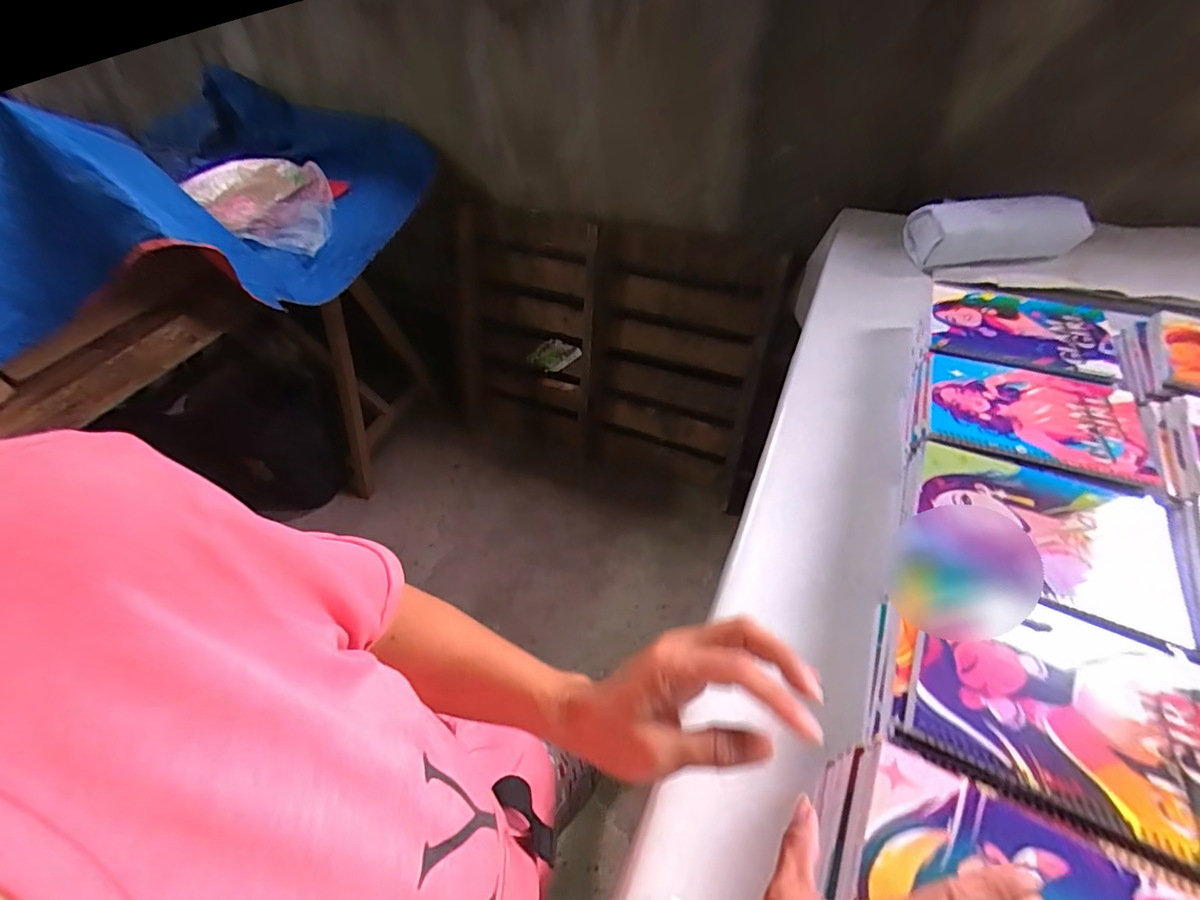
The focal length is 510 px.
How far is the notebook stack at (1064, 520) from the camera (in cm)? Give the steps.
Opposite edges: (916, 486), (1191, 583)
Physical span ~ 27.4 cm
Apparent span = sqrt((1191 - 916)**2 + (583 - 486)**2) = 292 px
Distance from the camera = focal length * physical span / apparent span = 510 * 27.4 / 292 = 47.9 cm
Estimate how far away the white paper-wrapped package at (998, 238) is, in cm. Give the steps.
Opposite edges: (903, 239), (1092, 220)
Physical span ~ 32.3 cm
Apparent span = sqrt((1092 - 903)**2 + (239 - 220)**2) = 190 px
Distance from the camera = focal length * physical span / apparent span = 510 * 32.3 / 190 = 86.7 cm
